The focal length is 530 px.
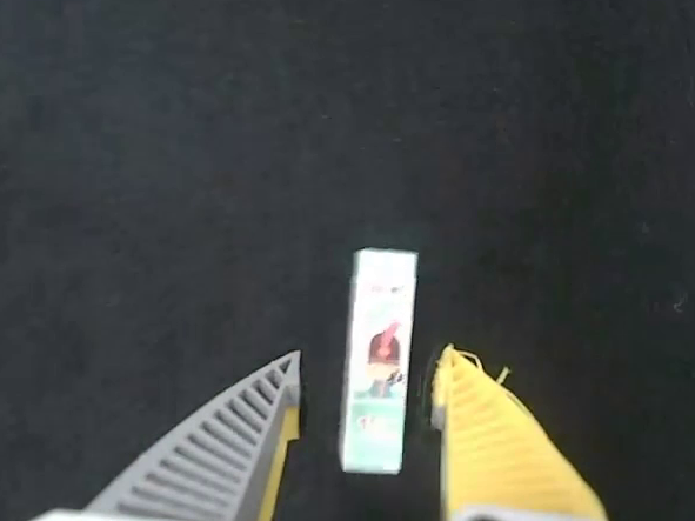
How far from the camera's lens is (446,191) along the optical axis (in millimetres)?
175

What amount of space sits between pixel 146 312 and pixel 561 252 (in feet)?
0.447

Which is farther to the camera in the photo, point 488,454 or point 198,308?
point 198,308

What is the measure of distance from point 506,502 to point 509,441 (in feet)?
0.054

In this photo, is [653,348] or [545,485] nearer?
[545,485]

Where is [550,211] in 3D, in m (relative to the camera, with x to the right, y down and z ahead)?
(0.066, -0.016, 0.177)

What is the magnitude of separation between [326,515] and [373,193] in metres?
0.105

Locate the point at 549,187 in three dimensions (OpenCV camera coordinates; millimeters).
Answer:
(66, -24, 177)

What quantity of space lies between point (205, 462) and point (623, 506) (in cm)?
15.2

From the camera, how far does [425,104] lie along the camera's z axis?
176 mm

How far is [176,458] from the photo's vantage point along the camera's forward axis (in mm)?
94

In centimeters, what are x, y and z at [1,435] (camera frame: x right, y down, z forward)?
(-11.1, 5.6, 16.9)

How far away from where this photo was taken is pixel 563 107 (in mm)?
178

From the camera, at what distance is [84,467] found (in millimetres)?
170

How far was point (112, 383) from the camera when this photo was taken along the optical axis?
0.171 meters

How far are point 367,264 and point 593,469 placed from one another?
102 mm

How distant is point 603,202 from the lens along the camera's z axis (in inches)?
7.04

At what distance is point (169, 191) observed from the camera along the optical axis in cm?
17.4

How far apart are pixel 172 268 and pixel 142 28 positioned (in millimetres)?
80

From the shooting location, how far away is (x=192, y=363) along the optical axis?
17.1 cm

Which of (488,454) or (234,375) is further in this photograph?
(234,375)
